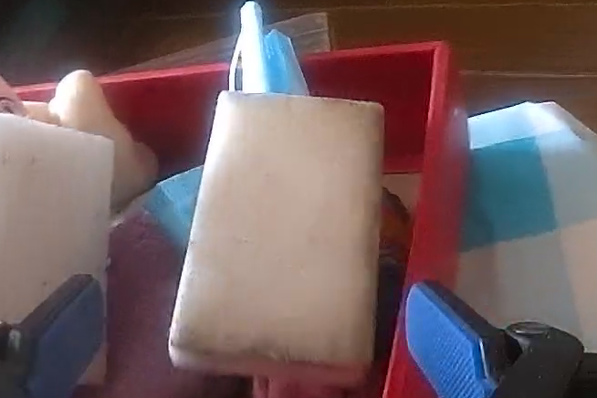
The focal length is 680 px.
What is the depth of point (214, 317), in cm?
20.1
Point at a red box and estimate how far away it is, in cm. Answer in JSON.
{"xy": [412, 78], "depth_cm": 28.3}
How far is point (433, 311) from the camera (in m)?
0.117
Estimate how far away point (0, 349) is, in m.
0.092
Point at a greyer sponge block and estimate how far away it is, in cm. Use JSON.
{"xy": [275, 296], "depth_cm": 20.0}
